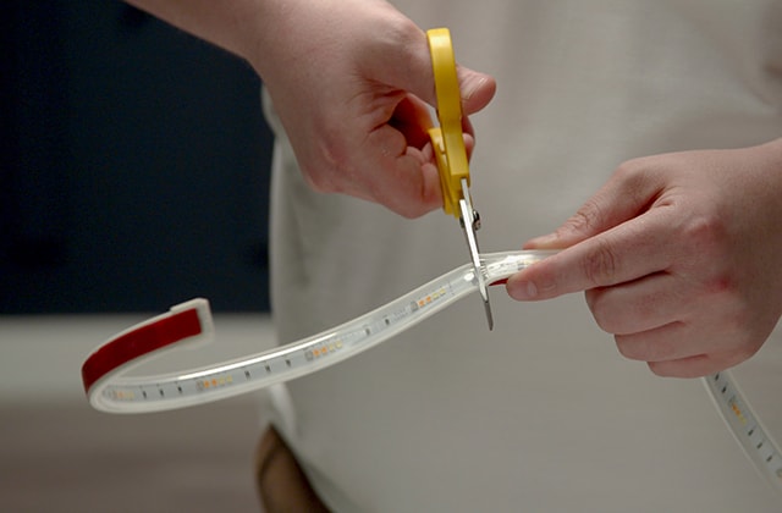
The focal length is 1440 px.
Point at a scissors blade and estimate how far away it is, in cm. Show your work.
Position in the image: (473, 247)
Edges: (462, 180), (490, 330)
Apparent size = √((490 − 462)² + (330 − 180)²) = 153 px
True size ≈ 8.5 cm
Distance = focal length × true size ÷ apparent size = 1440 × 8.5 ÷ 153 = 80.0 cm
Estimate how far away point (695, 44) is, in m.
0.876
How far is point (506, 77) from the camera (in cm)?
92.6
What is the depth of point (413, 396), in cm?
96.7
